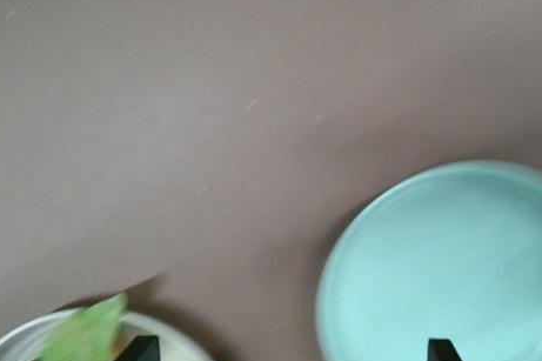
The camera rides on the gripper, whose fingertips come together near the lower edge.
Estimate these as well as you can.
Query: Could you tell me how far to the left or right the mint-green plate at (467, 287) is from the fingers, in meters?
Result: right 0.111 m
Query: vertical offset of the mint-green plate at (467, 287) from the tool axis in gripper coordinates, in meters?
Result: down 0.033 m
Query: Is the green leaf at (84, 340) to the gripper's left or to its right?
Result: left
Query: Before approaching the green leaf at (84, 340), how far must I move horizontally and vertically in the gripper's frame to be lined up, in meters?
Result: left 0.150 m / down 0.060 m
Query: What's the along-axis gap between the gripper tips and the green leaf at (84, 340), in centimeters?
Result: 13.0 cm
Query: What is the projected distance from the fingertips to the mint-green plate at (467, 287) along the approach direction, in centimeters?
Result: 15.6 cm
